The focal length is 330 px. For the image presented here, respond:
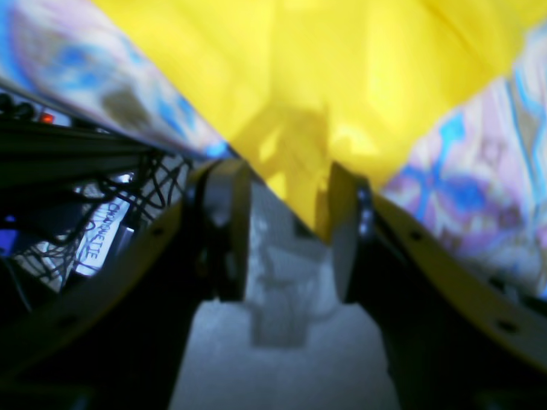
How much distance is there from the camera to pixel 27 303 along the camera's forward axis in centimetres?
76.6

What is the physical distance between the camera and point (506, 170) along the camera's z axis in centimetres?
14.5

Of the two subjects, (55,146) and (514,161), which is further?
(55,146)

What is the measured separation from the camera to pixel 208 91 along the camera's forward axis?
122mm

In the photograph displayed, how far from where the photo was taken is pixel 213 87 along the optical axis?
122 millimetres

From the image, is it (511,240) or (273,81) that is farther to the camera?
(511,240)

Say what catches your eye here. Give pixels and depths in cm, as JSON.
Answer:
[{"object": "cloth", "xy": [320, 58], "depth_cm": 12.3}]

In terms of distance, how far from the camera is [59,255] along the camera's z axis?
76.6cm

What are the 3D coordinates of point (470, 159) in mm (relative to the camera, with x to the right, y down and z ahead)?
(86, -20, 141)

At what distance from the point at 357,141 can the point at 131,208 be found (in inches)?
29.34

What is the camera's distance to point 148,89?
12.1 centimetres

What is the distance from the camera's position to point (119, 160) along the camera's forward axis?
539 millimetres

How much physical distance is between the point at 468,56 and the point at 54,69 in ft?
0.516

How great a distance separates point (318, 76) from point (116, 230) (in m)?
0.756

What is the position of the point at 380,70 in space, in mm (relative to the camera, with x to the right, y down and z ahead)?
(42, -52, 126)

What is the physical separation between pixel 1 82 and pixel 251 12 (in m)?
0.092

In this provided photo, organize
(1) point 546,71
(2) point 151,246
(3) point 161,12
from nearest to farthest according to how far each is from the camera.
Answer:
(2) point 151,246, (3) point 161,12, (1) point 546,71

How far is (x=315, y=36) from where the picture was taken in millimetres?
122
